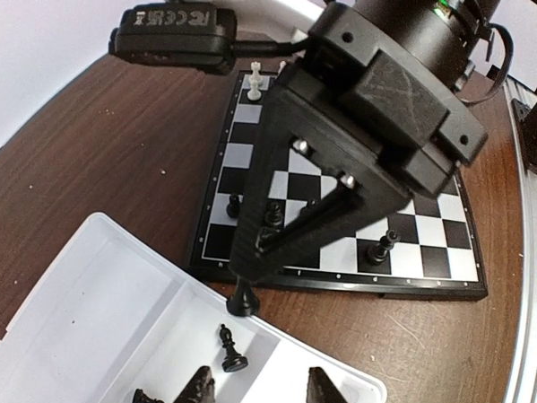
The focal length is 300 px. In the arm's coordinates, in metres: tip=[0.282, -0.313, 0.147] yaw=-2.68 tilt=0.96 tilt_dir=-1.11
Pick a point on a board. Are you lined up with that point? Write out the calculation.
Board: pixel (436, 262)
Going straight down, the gripper lands at: (262, 384)
Error right in the image ≈ 0.157 m
Error up in the image ≈ 0.092 m
Image right, in the arm's axes = (cos(yaw), sin(yaw)) = (cos(-2.68), sin(-2.68)) = (-0.895, -0.445)
Image up, in the arm's axes = (-sin(yaw), cos(yaw)) = (0.445, -0.895)
Move = error right * image right + error up * image up = 0.157 * (-0.895, -0.445) + 0.092 * (0.445, -0.895) = (-0.100, -0.152) m
Goal = tip + move = (0.282, -0.313) + (-0.100, -0.152) = (0.182, -0.465) m
Length of the move = sqrt((-0.100)^2 + (-0.152)^2) = 0.182 m
Lined up (within 0.02 m)? 0.182 >= 0.02, so no
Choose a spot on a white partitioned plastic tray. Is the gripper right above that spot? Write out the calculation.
White partitioned plastic tray: pixel (113, 322)
Going straight down, the gripper lands at: (262, 384)
Error right in the image ≈ -0.126 m
Error up in the image ≈ 0.041 m
Image right, in the arm's axes = (cos(yaw), sin(yaw)) = (cos(-2.68), sin(-2.68)) = (-0.895, -0.445)
Image up, in the arm's axes = (-sin(yaw), cos(yaw)) = (0.445, -0.895)
Move = error right * image right + error up * image up = -0.126 * (-0.895, -0.445) + 0.041 * (0.445, -0.895) = (0.131, 0.019) m
Goal = tip + move = (0.282, -0.313) + (0.131, 0.019) = (0.413, -0.294) m
Length of the move = sqrt(0.131^2 + 0.019^2) = 0.132 m
Lined up (within 0.02 m)? 0.132 >= 0.02, so no
